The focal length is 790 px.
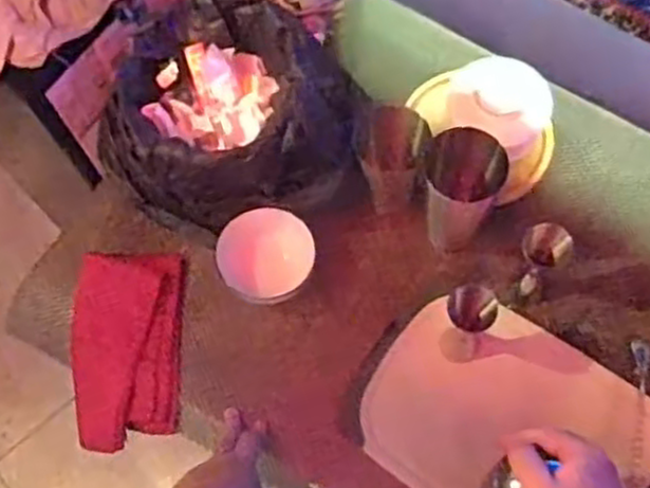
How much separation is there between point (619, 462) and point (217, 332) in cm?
49.1

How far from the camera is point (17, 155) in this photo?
4.336 ft

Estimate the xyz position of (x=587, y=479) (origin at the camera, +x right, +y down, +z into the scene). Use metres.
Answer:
(0.217, 0.194, 0.631)

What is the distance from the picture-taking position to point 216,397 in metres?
0.926

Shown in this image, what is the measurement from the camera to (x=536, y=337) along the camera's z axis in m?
0.914

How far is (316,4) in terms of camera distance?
88.5cm

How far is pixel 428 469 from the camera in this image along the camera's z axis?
868mm

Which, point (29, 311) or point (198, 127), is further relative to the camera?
point (29, 311)

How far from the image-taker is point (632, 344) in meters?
0.923

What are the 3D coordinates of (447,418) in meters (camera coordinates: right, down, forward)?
(0.141, 0.201, 0.888)

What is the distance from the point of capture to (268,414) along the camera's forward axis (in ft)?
2.982

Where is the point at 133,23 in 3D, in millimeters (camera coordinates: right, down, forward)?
(-214, -246, 914)

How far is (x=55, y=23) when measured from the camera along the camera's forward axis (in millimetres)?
885

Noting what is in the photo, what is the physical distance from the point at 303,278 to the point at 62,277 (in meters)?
0.321

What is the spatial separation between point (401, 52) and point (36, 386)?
3.823 ft

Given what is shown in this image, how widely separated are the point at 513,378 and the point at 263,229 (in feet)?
1.131

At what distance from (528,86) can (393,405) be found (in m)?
0.434

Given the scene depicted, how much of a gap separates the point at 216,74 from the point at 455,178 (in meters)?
0.289

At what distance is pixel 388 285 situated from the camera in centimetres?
97.1
